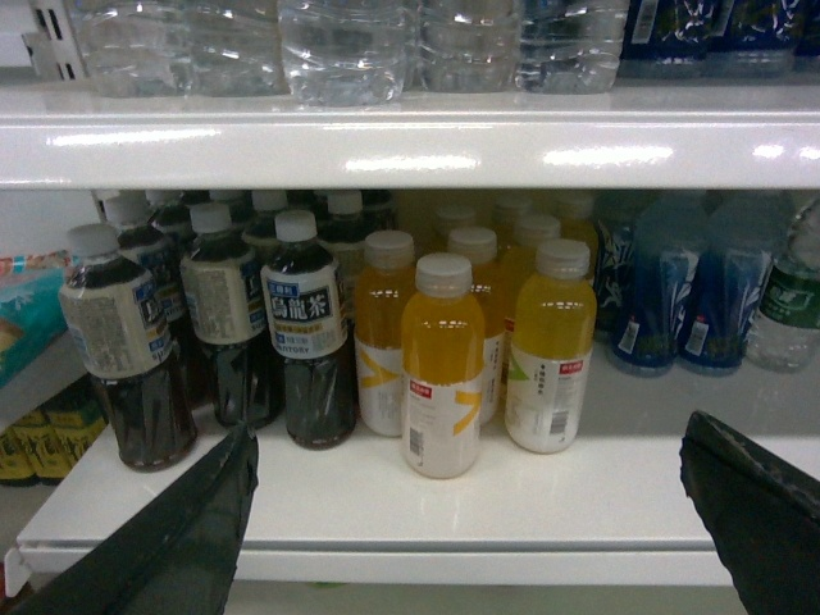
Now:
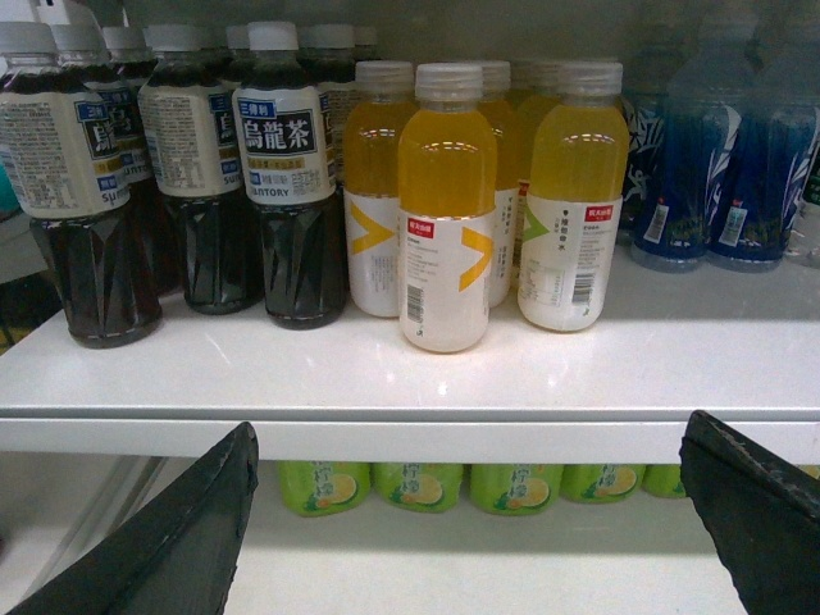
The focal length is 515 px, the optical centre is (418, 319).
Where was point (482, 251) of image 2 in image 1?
[472, 404]
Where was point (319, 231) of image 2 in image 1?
[334, 374]
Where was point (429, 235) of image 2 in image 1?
[428, 395]
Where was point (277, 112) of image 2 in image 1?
[300, 292]
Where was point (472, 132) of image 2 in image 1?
[462, 311]
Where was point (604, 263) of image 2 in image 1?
[576, 401]
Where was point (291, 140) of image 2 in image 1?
[311, 311]
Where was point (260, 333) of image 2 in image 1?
[282, 454]
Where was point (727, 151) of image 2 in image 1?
[688, 282]
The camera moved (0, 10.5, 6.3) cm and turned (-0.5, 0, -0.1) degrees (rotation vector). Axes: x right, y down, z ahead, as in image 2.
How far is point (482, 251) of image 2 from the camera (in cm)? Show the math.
Match in image 1: (472, 404)
Lens distortion: small
Without the rotation = (472, 404) rotated by (0.5, 0, 0.1) degrees = (472, 399)
Disparity in y = 399 - 251 = 148 px
Pixels from centre = 399 - 319 = 80 px
Depth = (focal length * move down - pixels from centre * move ahead) / disparity = (515 * 10.5 - 80 * 6.3) / 148 = (5407.5 - 504) / 148 = 4903.5 / 148 = 33.1 cm
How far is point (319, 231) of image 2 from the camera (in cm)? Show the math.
Match in image 1: (334, 374)
Lens distortion: small
Without the rotation = (334, 374) rotated by (0.5, 0, 0.1) degrees = (334, 369)
Disparity in y = 369 - 231 = 138 px
Pixels from centre = 369 - 319 = 50 px
Depth = (focal length * move down - pixels from centre * move ahead) / disparity = (515 * 10.5 - 50 * 6.3) / 138 = (5407.5 - 315) / 138 = 5092.5 / 138 = 36.9 cm
